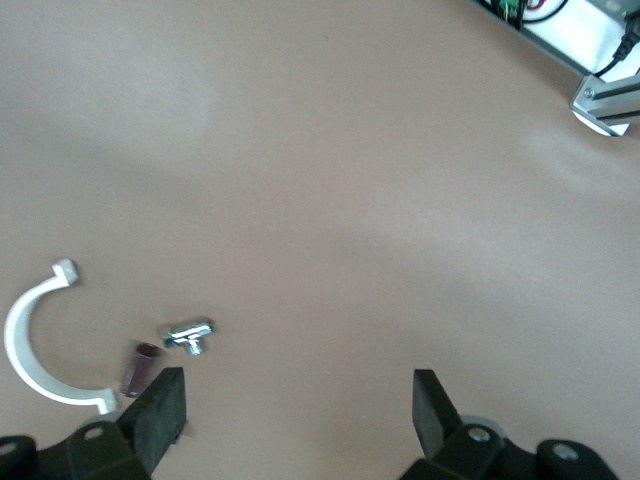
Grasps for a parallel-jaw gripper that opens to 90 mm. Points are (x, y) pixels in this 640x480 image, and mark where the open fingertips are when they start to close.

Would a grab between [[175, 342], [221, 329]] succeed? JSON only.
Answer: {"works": false, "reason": "finger_hits_object"}

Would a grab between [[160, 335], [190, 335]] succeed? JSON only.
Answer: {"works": false, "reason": "finger_hits_object"}

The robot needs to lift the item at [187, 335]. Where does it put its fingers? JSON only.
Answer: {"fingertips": [[185, 317], [199, 357]]}

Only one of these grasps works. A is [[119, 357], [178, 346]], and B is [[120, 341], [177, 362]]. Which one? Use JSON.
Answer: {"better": "B", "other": "blocked"}

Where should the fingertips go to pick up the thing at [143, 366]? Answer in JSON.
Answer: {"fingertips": [[125, 361], [161, 373]]}

